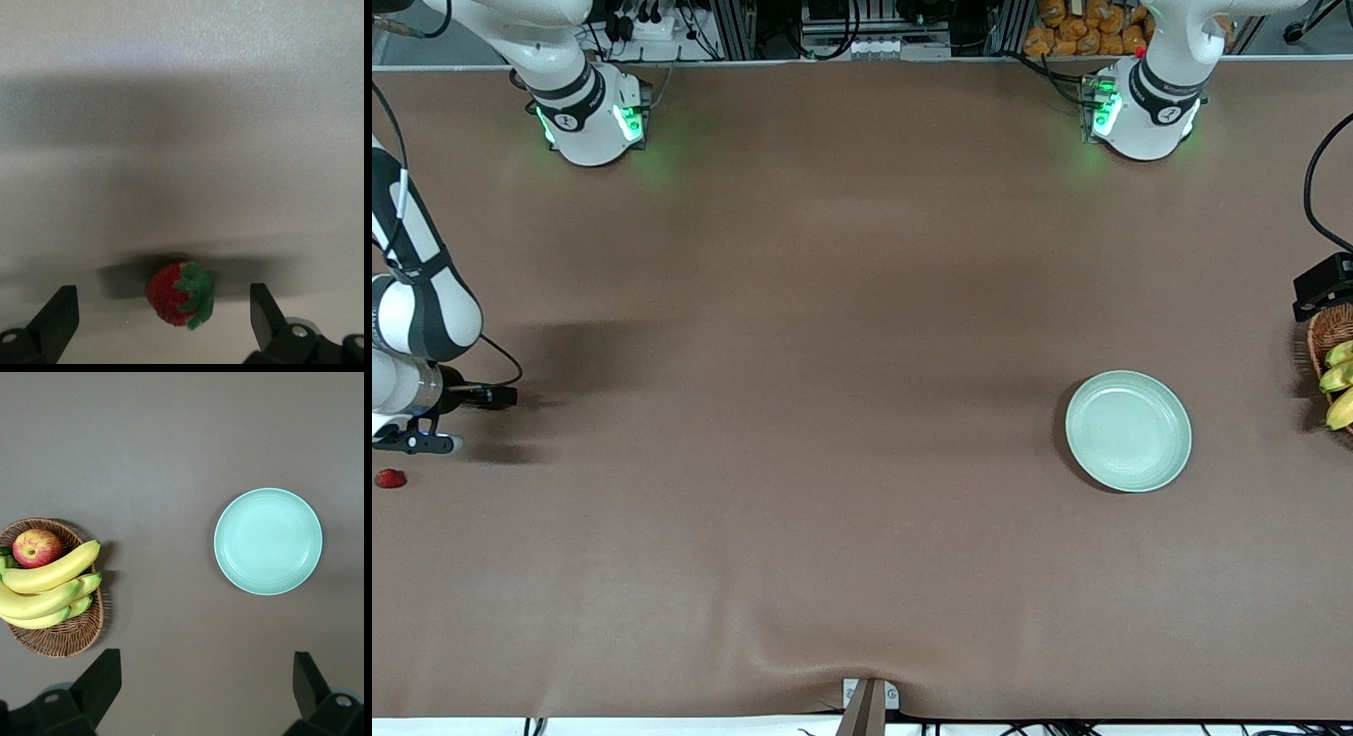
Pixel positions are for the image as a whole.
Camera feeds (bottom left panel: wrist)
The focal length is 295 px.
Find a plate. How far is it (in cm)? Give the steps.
Pixel: (267, 541)
Opposite edges: (214, 541), (322, 541)
Size in pixels = 322 − 214 = 108 px
Real size ≈ 19.9 cm
Depth = focal length × real size ÷ size in pixels = 295 × 19.9 ÷ 108 = 54.4 cm
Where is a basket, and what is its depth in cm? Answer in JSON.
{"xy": [64, 638], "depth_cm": 59.6}
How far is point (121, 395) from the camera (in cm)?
52.5
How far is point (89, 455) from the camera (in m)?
0.55
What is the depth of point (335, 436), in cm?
52.8
